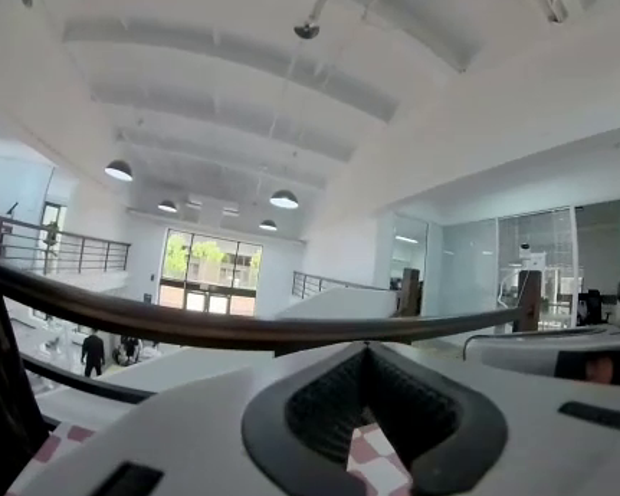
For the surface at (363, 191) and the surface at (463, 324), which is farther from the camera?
The surface at (363, 191)

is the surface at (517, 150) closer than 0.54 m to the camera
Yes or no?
No

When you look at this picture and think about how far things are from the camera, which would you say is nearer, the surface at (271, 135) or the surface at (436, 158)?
The surface at (436, 158)

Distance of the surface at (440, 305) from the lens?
3.74 m

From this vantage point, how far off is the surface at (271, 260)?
6.41 m

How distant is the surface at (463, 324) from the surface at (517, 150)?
1.57 m

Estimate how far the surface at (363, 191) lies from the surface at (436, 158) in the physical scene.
1.59 m

